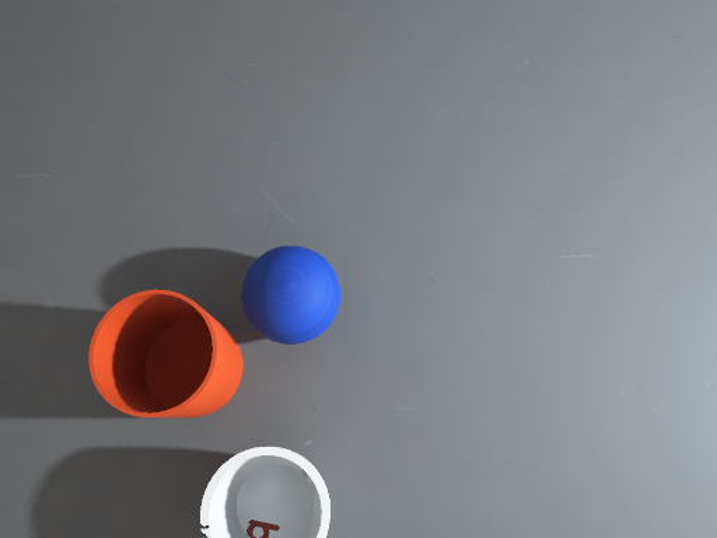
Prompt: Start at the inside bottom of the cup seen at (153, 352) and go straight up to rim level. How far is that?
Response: approximately 58mm

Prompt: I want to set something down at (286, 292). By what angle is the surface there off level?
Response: approximately 8 deg

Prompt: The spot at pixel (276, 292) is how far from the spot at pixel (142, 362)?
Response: approximately 75mm

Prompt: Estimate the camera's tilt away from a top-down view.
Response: approximately 14 deg

